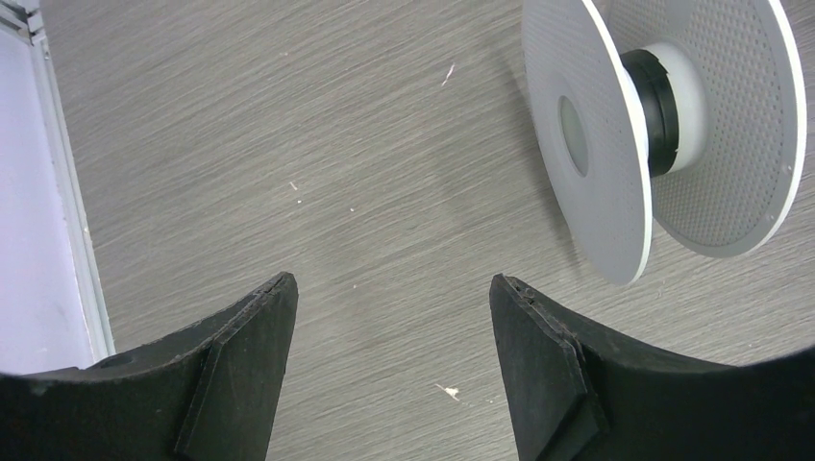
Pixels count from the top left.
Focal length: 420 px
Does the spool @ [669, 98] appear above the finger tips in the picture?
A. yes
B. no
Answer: A.
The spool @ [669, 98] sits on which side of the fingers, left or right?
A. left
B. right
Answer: B.
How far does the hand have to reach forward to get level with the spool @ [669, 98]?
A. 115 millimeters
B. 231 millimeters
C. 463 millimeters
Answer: A.
